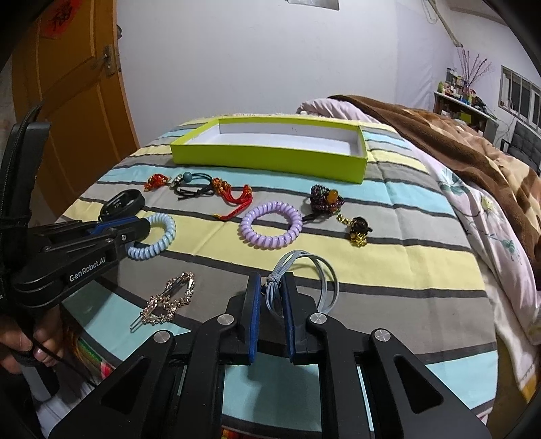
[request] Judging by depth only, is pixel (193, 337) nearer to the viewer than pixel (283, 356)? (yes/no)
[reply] yes
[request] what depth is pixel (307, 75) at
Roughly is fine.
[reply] roughly 113 centimeters
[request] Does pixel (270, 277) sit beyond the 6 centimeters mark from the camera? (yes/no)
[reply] yes
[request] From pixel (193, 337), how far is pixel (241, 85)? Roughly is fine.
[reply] roughly 141 centimeters
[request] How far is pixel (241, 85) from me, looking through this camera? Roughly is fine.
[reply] roughly 111 centimeters
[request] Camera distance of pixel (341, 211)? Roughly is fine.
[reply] roughly 19 centimeters
